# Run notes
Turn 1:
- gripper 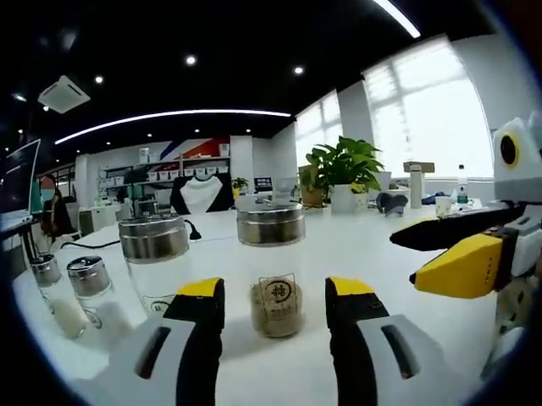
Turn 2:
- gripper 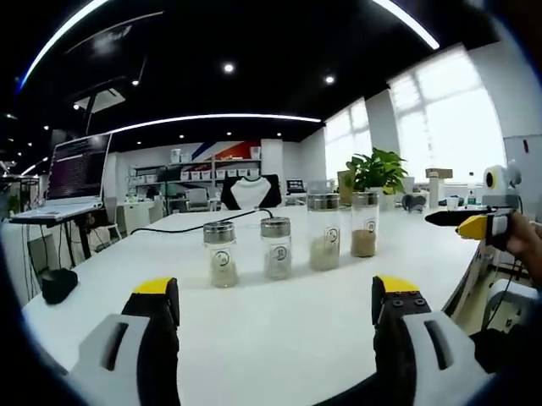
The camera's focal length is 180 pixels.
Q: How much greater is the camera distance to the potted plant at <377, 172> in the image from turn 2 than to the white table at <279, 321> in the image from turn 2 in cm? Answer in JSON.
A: {"estimate_cm": 70.4}
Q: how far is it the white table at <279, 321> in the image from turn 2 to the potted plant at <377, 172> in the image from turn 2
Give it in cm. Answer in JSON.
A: {"estimate_cm": 93.6}
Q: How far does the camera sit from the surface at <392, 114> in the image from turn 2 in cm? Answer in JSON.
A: {"estimate_cm": 215.2}
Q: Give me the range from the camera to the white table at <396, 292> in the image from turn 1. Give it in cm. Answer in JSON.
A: {"estimate_cm": 16.9}
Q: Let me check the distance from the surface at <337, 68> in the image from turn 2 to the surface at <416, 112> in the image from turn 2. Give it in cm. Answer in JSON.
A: {"estimate_cm": 153.4}
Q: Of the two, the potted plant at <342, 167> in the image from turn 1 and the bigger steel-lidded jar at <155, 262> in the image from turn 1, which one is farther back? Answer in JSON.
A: {"estimate": "potted plant"}
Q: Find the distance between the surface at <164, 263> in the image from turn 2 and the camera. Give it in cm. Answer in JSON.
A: {"estimate_cm": 28.6}
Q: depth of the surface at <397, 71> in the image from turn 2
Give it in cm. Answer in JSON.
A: {"estimate_cm": 173.9}
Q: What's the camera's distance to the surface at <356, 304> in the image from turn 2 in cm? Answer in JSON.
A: {"estimate_cm": 16.4}
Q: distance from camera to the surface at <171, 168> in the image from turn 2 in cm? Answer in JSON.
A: {"estimate_cm": 331.6}
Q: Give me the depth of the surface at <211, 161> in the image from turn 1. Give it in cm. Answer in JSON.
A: {"estimate_cm": 484.9}
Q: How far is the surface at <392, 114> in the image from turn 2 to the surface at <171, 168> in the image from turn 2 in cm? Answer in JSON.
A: {"estimate_cm": 433.0}
